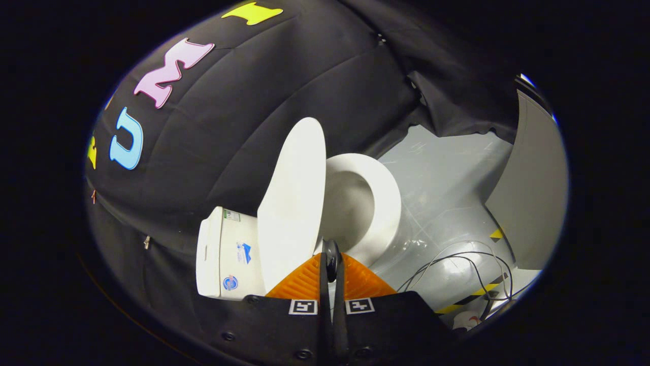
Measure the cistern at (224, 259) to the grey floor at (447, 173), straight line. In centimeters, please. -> 97.6
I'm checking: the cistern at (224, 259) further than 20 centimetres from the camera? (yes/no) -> yes
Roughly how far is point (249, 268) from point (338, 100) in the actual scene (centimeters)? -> 82.3
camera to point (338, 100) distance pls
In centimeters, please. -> 64.7
